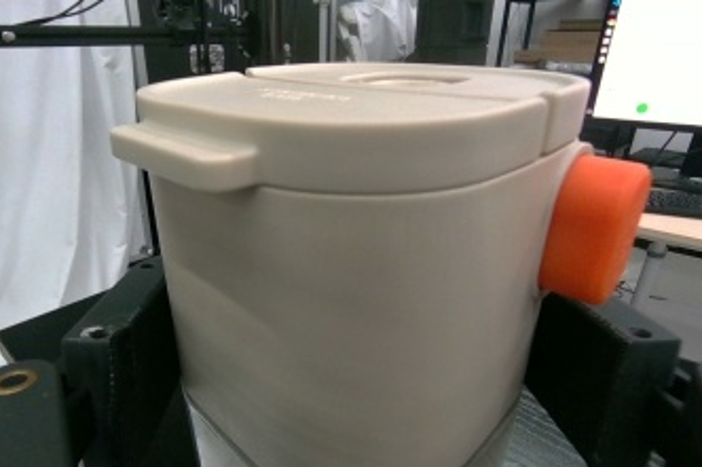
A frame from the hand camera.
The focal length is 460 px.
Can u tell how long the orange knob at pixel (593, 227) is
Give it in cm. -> 2 centimetres end to end.
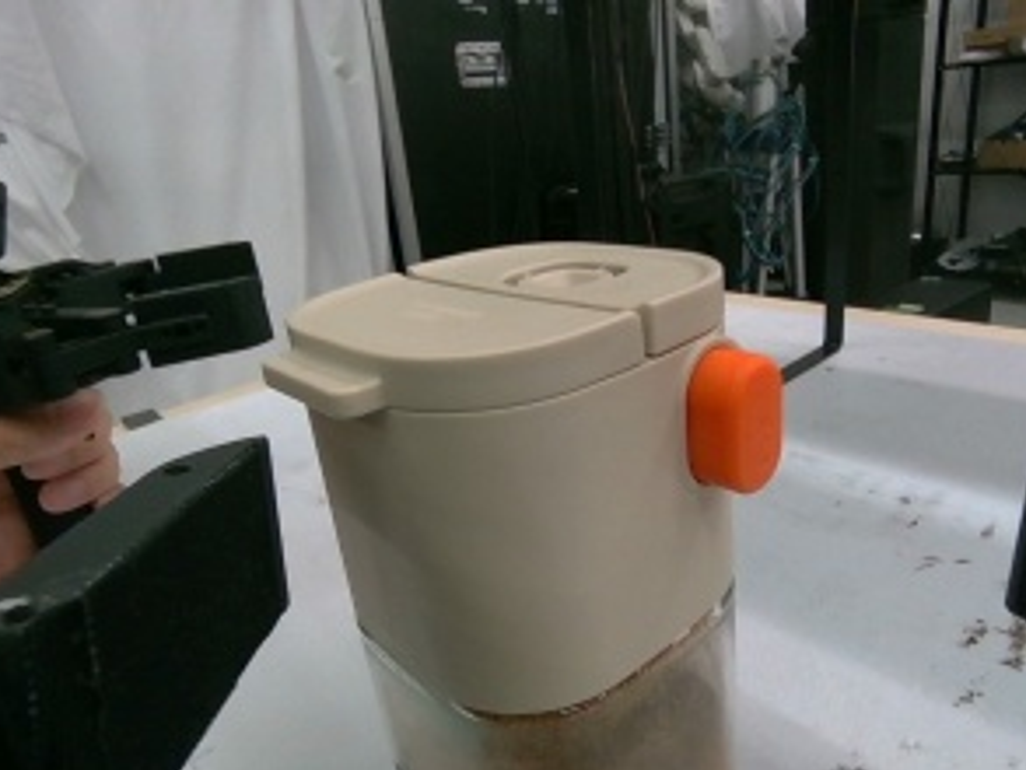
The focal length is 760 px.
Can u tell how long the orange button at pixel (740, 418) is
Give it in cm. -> 2 centimetres end to end.
